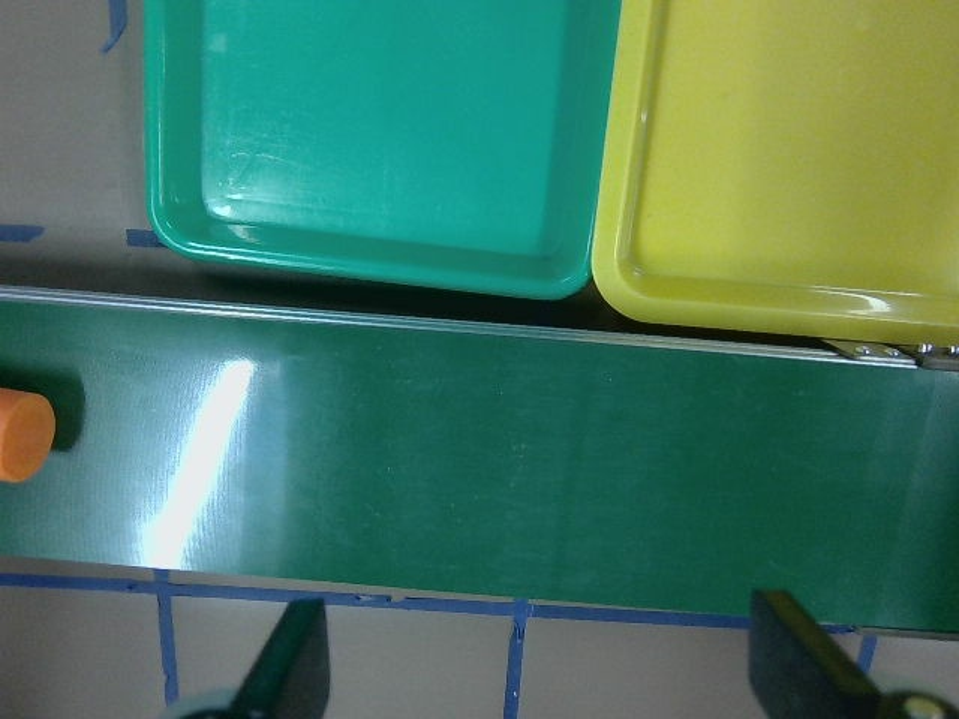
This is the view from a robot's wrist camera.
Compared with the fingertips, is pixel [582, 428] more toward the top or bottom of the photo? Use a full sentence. Pixel [582, 428] is nearer the top of the photo than the fingertips.
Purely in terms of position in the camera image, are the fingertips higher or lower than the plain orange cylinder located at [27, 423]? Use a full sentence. The fingertips are lower in the camera image.
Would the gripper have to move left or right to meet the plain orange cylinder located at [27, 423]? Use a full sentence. Horizontally, the plain orange cylinder located at [27, 423] is offset from the gripper to the left.
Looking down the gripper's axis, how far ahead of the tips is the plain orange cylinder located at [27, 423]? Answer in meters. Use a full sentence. Counting only the direction the gripper points, the plain orange cylinder located at [27, 423] is ahead of the jaw tips by 0.183 meters.
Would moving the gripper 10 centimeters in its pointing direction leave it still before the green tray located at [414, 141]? Yes.
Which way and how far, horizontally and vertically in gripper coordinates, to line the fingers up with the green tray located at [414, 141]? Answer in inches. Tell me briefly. Move the gripper 2.0 inches left and 6.0 inches up.
